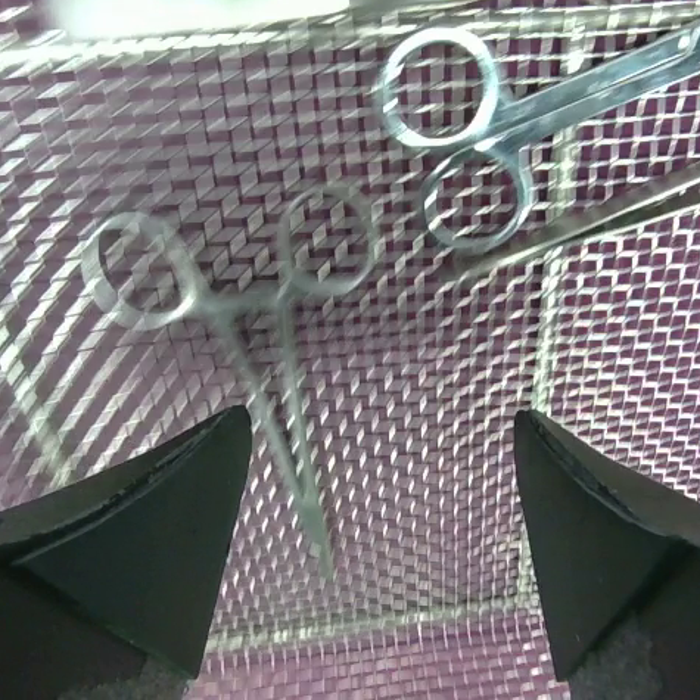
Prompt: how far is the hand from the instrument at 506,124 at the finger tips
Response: 3 inches.

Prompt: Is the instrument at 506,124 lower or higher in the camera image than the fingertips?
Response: Higher.

